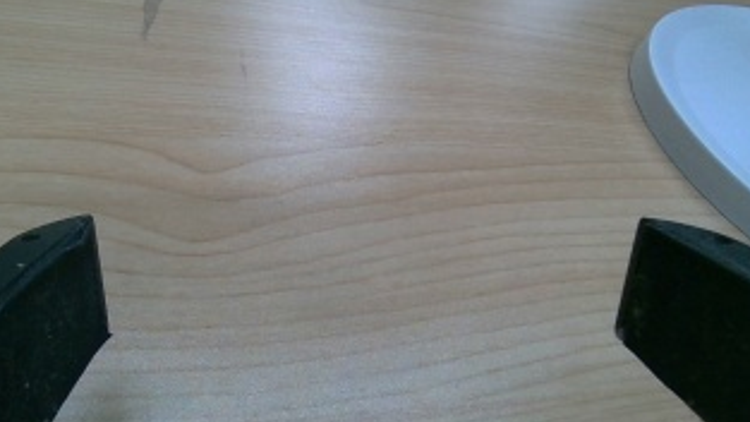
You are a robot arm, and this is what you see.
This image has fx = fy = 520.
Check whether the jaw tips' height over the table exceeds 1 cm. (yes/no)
yes
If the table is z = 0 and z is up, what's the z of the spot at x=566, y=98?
~0.0 cm
